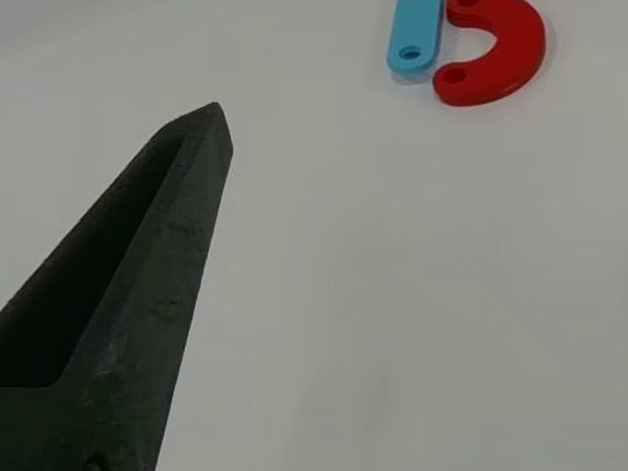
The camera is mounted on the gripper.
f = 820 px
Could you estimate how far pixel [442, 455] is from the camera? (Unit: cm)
23.3 centimeters, roughly.
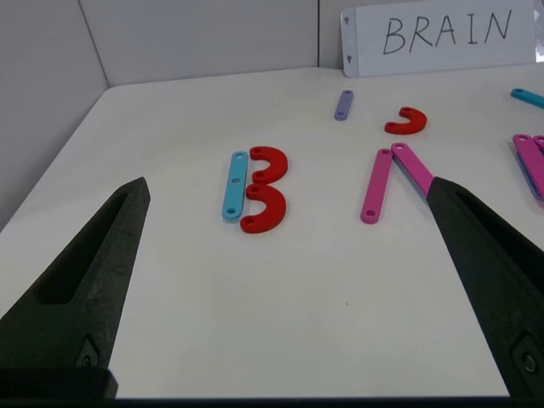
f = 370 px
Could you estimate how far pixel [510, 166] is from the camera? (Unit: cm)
40.7 centimeters, roughly.
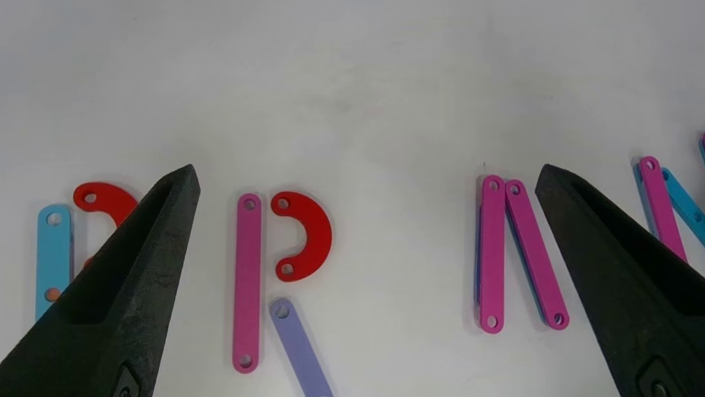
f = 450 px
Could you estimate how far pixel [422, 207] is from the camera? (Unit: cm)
37.9 centimeters, roughly.
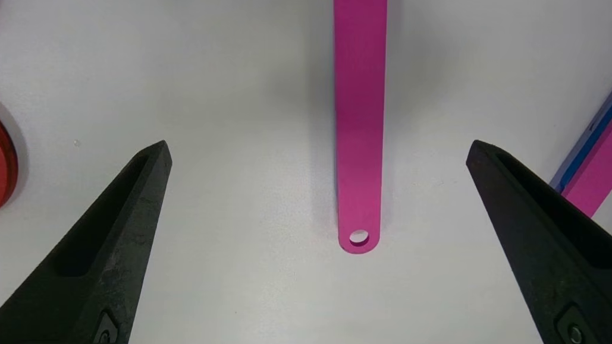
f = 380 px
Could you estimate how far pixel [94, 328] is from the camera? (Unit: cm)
7.0 centimeters, roughly.
